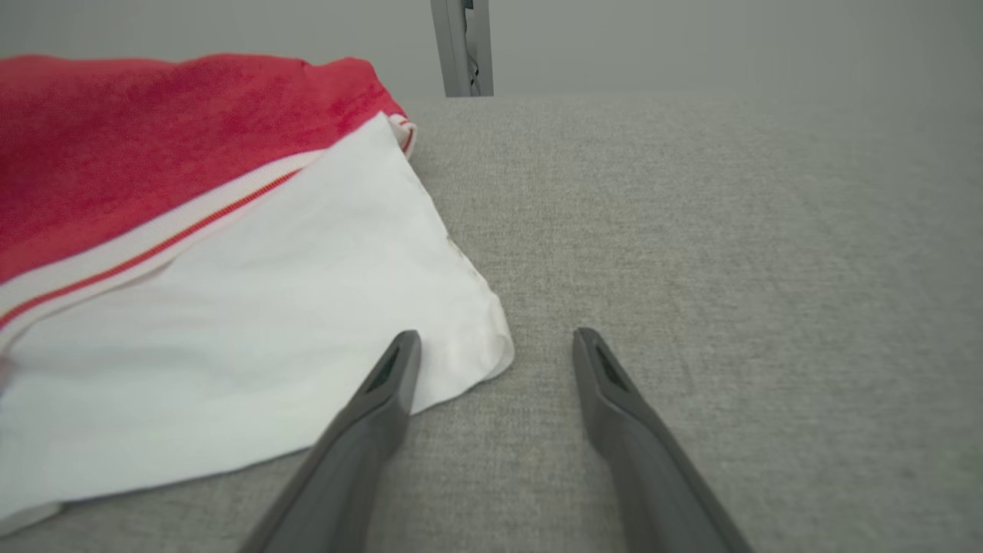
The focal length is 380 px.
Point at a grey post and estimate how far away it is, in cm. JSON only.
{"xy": [462, 46], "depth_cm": 45.4}
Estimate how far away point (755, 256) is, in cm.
12.4
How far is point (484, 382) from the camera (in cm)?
9.8
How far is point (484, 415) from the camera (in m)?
0.092
